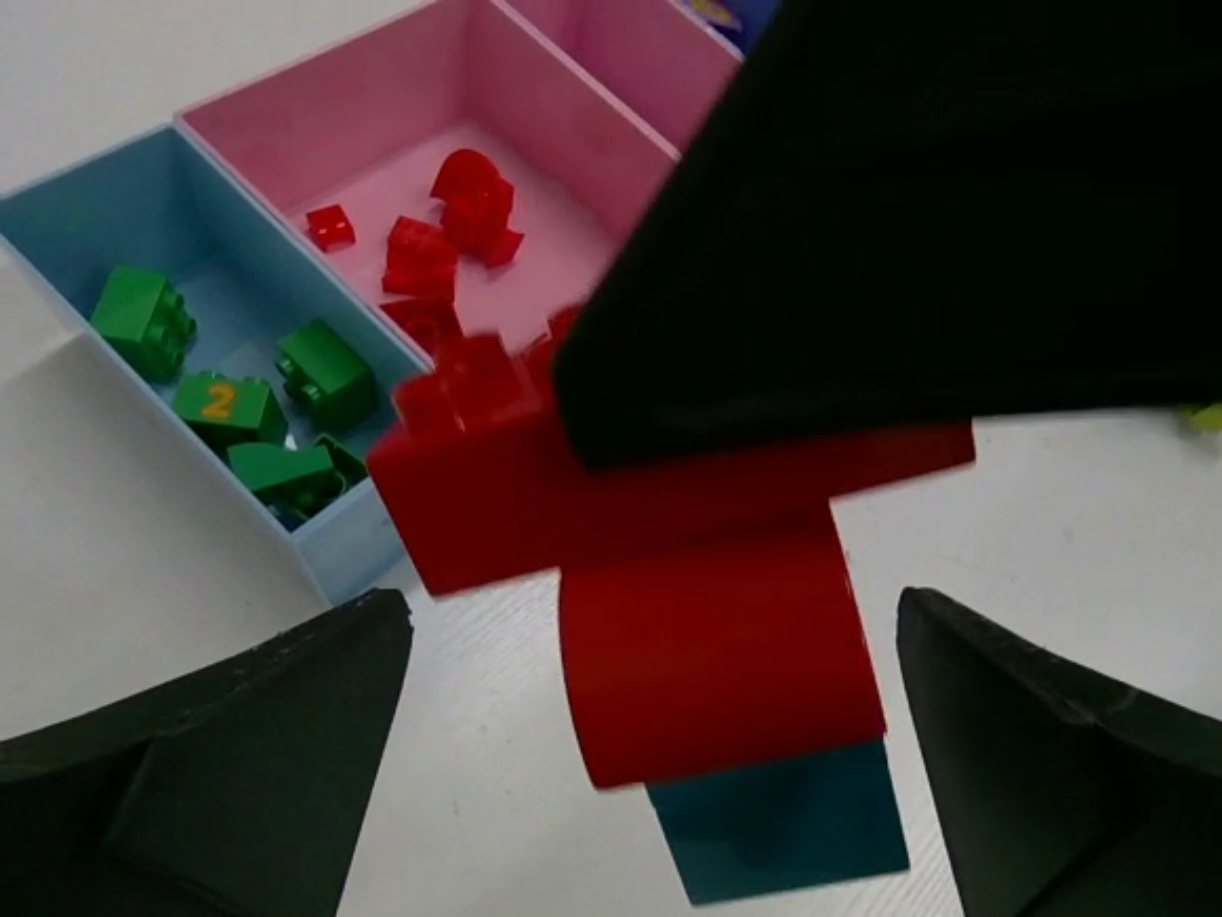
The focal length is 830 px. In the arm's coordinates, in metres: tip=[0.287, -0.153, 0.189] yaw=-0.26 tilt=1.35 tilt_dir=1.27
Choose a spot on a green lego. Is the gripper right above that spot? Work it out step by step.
Green lego: pixel (141, 316)
Where the gripper would land: (646, 606)
Error right in the image ≈ -0.174 m
Error up in the image ≈ 0.152 m
Image right, in the arm's axes = (cos(yaw), sin(yaw)) = (cos(-0.26), sin(-0.26)) = (0.966, -0.257)
Image up, in the arm's axes = (-sin(yaw), cos(yaw)) = (0.257, 0.966)
Move = error right × image right + error up × image up = -0.174 × (0.966, -0.257) + 0.152 × (0.257, 0.966) = (-0.129, 0.192) m
Goal = tip + move = (0.287, -0.153) + (-0.129, 0.192) = (0.158, 0.039) m
Length of the move = √((-0.129)² + 0.192²) = 0.231 m
Lined up (within 0.02 m)? 0.231 ≥ 0.02, so no
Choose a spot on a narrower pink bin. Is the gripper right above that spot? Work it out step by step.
Narrower pink bin: pixel (352, 127)
Where the gripper would land: (646, 606)
Error right in the image ≈ -0.119 m
Error up in the image ≈ 0.271 m
Image right, in the arm's axes = (cos(yaw), sin(yaw)) = (cos(-0.26), sin(-0.26)) = (0.966, -0.257)
Image up, in the arm's axes = (-sin(yaw), cos(yaw)) = (0.257, 0.966)
Move = error right × image right + error up × image up = -0.119 × (0.966, -0.257) + 0.271 × (0.257, 0.966) = (-0.045, 0.292) m
Goal = tip + move = (0.287, -0.153) + (-0.045, 0.292) = (0.242, 0.139) m
Length of the move = √((-0.045)² + 0.292²) = 0.295 m
Lined up (within 0.02 m)? 0.295 ≥ 0.02, so no
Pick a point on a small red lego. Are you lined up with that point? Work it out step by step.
Small red lego: pixel (474, 190)
Where the gripper would land: (646, 606)
Error right in the image ≈ -0.061 m
Error up in the image ≈ 0.246 m
Image right, in the arm's axes = (cos(yaw), sin(yaw)) = (cos(-0.26), sin(-0.26)) = (0.966, -0.257)
Image up, in the arm's axes = (-sin(yaw), cos(yaw)) = (0.257, 0.966)
Move = error right × image right + error up × image up = -0.061 × (0.966, -0.257) + 0.246 × (0.257, 0.966) = (0.004, 0.253) m
Goal = tip + move = (0.287, -0.153) + (0.004, 0.253) = (0.291, 0.100) m
Length of the move = √(0.004² + 0.253²) = 0.253 m
Lined up (within 0.02 m)? 0.253 ≥ 0.02, so no
